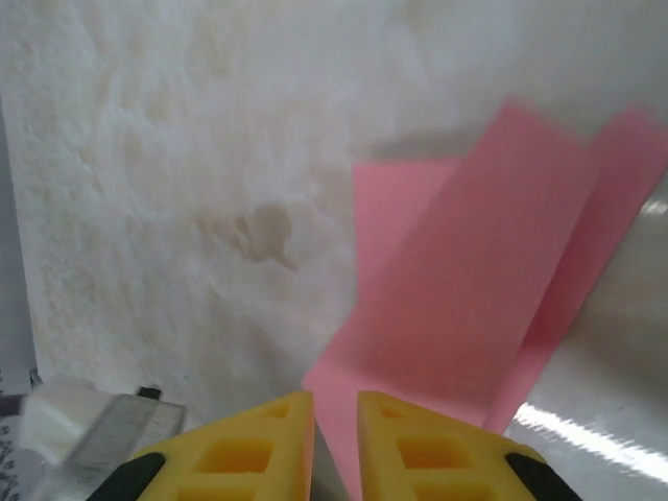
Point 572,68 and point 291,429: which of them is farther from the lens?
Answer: point 572,68
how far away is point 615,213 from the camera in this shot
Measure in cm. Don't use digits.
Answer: nine centimetres
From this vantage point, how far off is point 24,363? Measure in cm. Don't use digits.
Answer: sixty-one centimetres
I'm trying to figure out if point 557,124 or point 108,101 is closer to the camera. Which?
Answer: point 557,124
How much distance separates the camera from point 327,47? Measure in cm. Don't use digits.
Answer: fourteen centimetres
